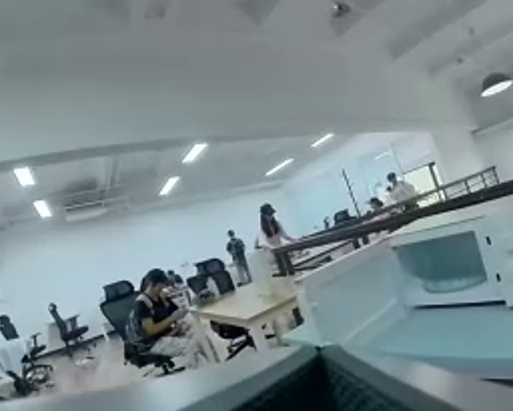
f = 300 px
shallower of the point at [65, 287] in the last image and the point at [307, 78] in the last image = the point at [307, 78] in the last image
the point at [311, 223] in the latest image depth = 528 cm
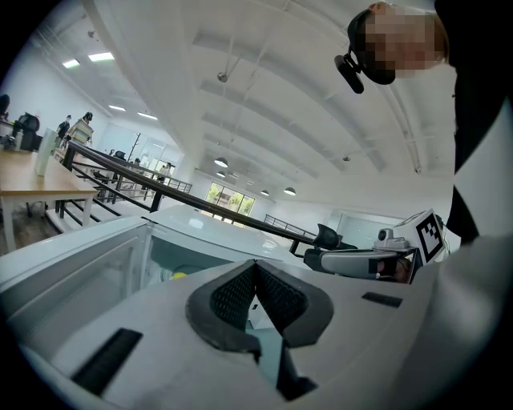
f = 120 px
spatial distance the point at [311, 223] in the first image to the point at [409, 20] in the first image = 378 cm
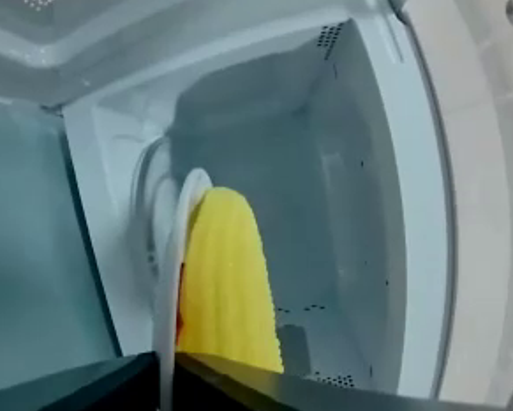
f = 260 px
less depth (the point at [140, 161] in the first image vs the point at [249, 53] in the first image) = the point at [249, 53] in the first image
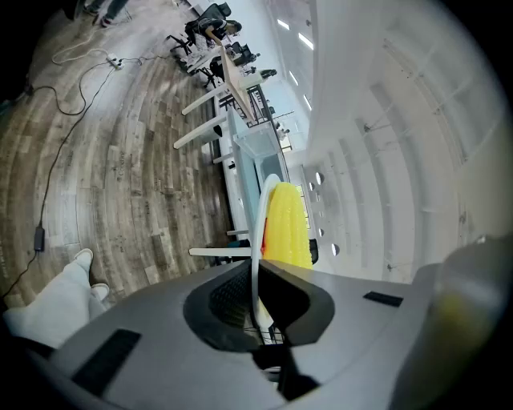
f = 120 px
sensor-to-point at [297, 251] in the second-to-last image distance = 41 cm
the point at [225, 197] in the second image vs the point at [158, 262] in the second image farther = the point at [225, 197] in the second image
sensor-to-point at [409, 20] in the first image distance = 393 cm
